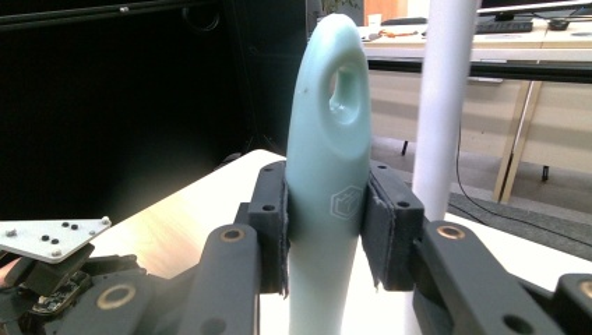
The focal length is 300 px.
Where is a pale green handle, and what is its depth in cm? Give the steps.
Pixel: (327, 162)
Edge pixels: (287, 172), (366, 177)
Size in the image = sqrt((366 - 287)^2 + (177 - 172)^2) = 79 px
True size ≈ 2.3 cm
Distance = focal length * true size / size in the image = 300 * 2.3 / 79 = 8.7 cm
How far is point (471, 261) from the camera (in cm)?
6.0
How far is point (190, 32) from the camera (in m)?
1.46
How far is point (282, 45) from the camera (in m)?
1.46
